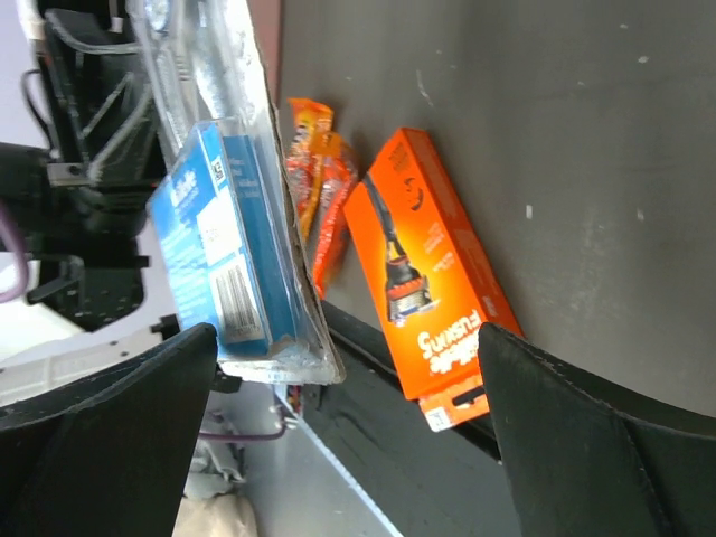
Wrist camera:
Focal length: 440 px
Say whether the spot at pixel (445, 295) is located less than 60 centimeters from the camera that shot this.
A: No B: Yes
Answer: B
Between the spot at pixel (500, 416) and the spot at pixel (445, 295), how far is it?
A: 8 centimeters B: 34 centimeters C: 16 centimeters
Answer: C
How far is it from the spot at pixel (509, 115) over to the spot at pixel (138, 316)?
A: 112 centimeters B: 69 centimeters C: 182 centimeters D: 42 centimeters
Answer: B
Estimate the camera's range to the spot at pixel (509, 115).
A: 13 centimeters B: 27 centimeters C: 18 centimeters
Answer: B
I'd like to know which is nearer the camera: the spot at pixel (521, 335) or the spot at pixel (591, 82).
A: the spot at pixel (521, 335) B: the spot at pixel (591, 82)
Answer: B
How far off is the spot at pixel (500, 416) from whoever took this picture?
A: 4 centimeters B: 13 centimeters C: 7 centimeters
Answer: B
